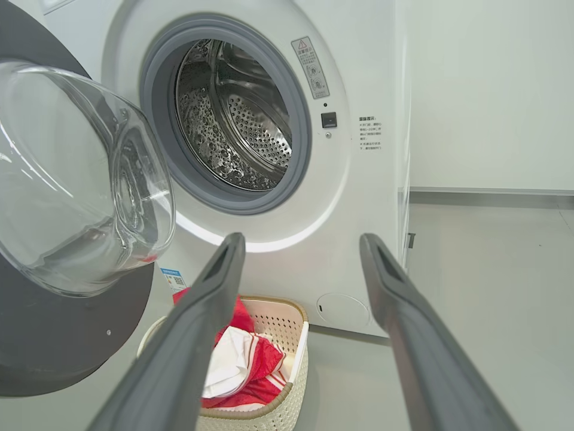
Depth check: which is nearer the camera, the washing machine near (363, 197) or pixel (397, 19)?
pixel (397, 19)
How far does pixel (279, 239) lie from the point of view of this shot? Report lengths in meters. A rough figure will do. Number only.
0.60
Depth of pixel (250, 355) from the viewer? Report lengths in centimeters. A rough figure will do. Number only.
52
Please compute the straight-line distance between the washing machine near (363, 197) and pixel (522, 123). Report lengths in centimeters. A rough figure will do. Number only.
77
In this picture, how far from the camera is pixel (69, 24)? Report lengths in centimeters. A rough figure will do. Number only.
52
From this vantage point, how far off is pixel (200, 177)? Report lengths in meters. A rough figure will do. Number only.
0.62
